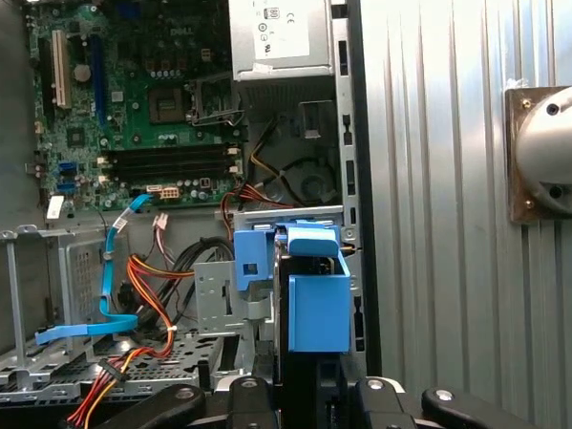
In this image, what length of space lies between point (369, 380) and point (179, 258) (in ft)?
1.085

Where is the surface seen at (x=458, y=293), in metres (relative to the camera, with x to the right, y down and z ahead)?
(0.212, 0.097, 0.465)

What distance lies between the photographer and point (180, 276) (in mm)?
387

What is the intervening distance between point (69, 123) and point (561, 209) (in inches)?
22.86

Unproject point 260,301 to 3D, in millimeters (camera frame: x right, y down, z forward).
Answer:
(-20, 68, 296)

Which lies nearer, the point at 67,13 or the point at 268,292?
the point at 268,292

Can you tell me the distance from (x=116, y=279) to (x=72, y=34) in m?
0.290

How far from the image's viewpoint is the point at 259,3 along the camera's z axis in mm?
296

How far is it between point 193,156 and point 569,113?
0.414 metres

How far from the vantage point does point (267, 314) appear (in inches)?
11.65

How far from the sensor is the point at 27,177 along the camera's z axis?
0.418m

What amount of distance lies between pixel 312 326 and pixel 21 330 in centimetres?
30.0

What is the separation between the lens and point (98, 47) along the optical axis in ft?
1.401

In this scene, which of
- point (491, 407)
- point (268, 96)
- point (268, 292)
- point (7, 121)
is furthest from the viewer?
point (7, 121)

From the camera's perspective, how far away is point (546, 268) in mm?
466

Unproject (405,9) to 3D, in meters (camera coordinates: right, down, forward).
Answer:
(0.144, -0.248, 0.455)

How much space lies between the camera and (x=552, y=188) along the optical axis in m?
0.429

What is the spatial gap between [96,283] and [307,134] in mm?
252

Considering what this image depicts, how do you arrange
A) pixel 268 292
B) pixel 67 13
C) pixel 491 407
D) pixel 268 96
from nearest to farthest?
pixel 491 407 < pixel 268 292 < pixel 268 96 < pixel 67 13

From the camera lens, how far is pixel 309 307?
0.121 metres

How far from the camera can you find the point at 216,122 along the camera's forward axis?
0.426 meters

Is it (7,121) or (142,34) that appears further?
(142,34)
